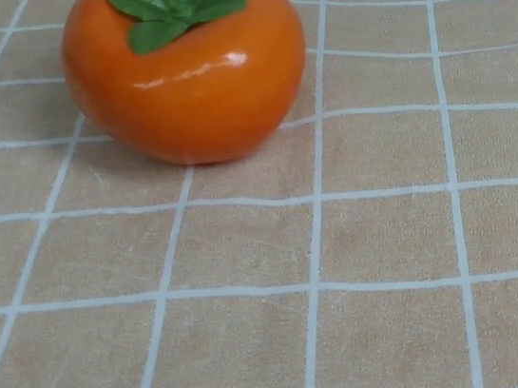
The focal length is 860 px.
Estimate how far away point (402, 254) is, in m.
0.280
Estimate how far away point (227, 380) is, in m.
0.251
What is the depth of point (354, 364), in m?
0.251
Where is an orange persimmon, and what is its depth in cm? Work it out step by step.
Location: (183, 33)
Opposite edges: (62, 59), (305, 59)
Apparent span = 305 - 62 = 243 px
True span ~ 8.3 cm
Depth = focal length * true span / apparent span = 860 * 8.3 / 243 = 29.4 cm
